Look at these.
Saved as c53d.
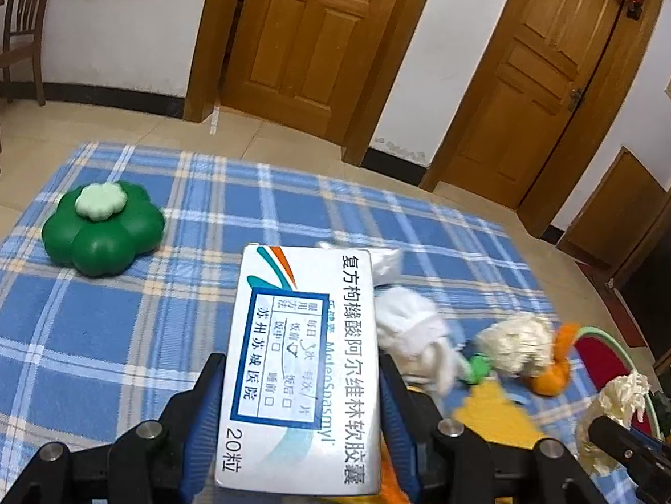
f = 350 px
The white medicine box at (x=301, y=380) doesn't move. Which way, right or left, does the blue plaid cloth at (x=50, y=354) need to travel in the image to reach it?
Right.
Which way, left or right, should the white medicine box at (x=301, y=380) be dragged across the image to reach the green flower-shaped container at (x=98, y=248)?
Left.
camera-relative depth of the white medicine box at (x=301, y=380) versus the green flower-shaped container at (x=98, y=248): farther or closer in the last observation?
Closer.
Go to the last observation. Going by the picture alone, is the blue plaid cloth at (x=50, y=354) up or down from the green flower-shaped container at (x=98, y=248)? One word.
Down.
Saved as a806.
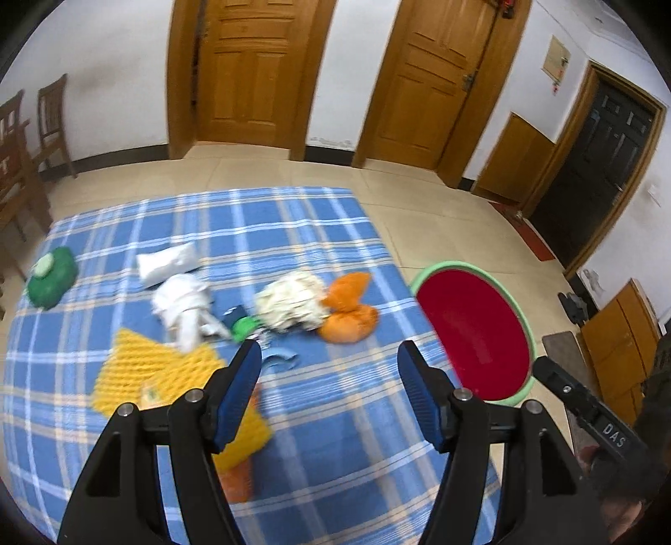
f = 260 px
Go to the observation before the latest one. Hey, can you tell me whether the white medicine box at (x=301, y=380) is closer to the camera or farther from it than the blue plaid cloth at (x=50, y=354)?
Closer.
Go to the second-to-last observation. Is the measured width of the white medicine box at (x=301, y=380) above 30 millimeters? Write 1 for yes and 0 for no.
1
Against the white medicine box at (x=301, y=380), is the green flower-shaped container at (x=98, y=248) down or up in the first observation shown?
Up.
